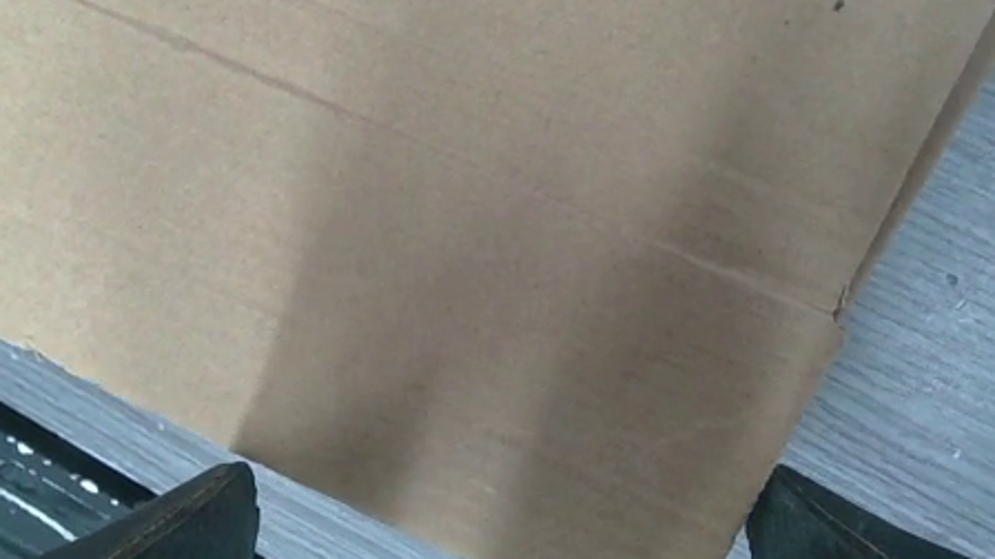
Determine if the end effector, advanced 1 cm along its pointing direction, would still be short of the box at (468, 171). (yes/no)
yes
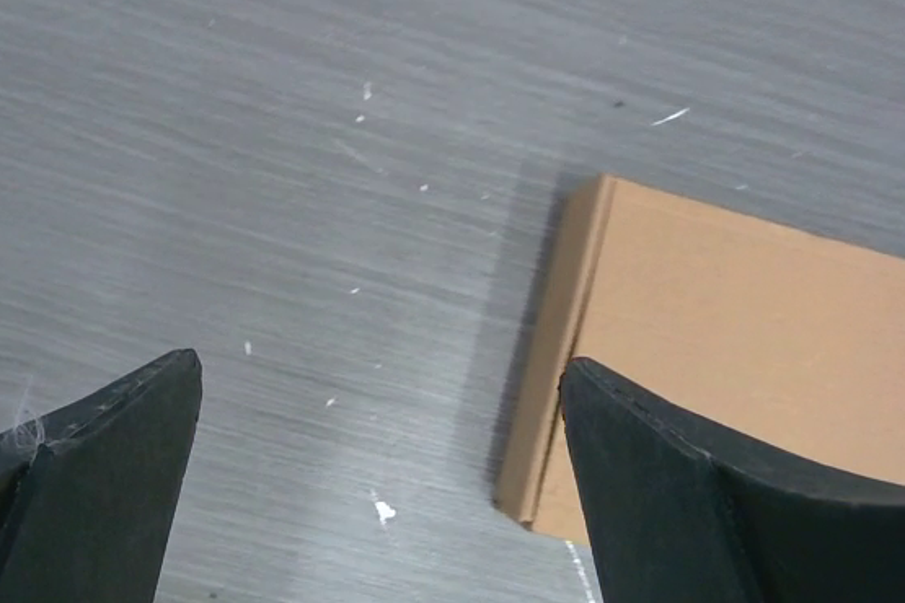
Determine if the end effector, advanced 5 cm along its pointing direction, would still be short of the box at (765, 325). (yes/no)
yes
